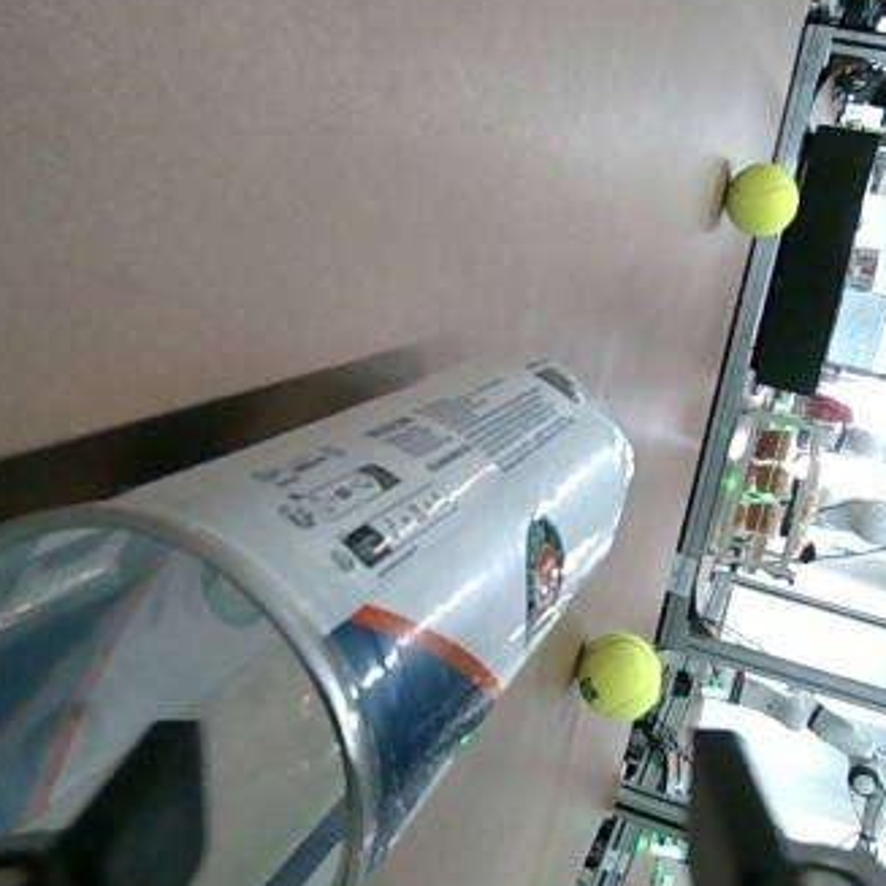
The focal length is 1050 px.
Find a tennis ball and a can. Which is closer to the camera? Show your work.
Tennis ball: at (760, 193), depth ≈ 98.0 cm
Can: at (331, 592), depth ≈ 15.7 cm
Depths: 15.7 < 98.0
Closer: can
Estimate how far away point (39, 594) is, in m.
0.172
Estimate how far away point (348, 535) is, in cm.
17.0
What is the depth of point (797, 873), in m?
0.117
